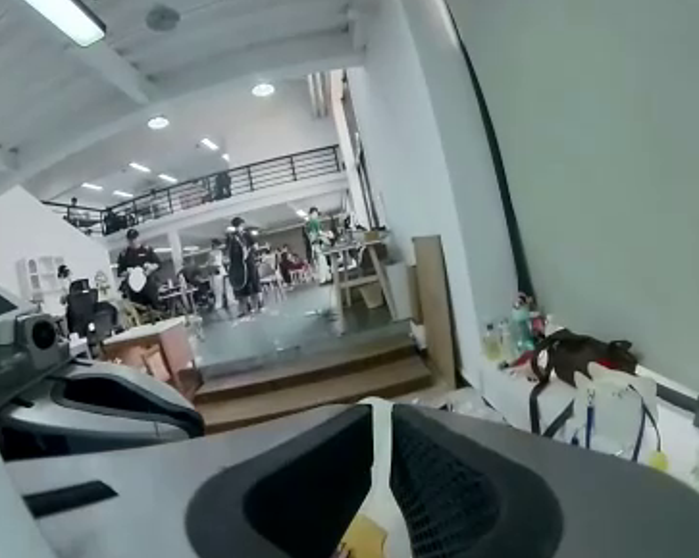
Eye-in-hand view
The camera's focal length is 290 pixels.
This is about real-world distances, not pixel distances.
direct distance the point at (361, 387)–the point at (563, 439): 137cm
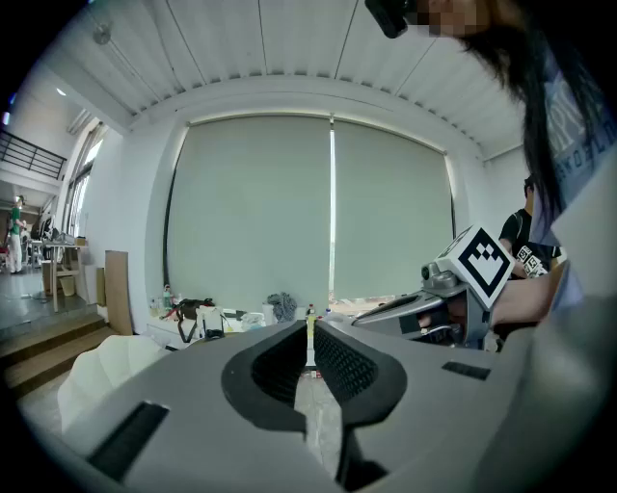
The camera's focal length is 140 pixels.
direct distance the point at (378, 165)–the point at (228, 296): 201cm
